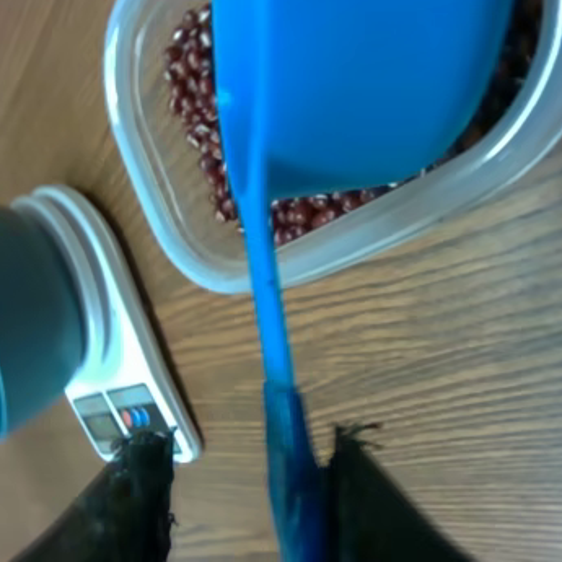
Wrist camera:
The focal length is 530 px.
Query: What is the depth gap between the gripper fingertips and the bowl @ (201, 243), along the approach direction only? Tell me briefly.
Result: Around 11.4 cm to go.
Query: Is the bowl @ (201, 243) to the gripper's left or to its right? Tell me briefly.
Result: The bowl @ (201, 243)? left.
